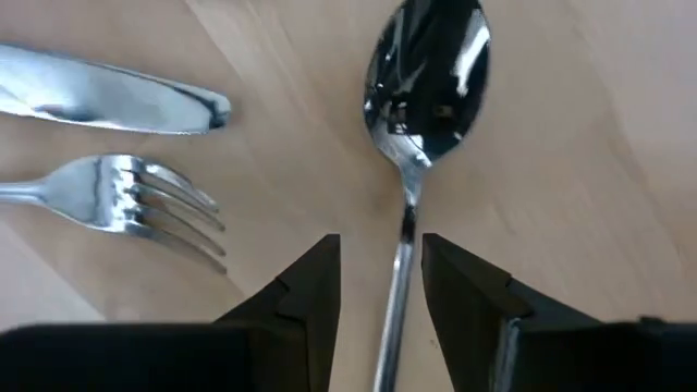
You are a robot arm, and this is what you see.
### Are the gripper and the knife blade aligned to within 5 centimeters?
No

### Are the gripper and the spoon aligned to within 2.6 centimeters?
No

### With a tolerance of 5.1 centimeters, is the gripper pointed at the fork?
No

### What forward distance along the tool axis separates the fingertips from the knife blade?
1.7 centimeters

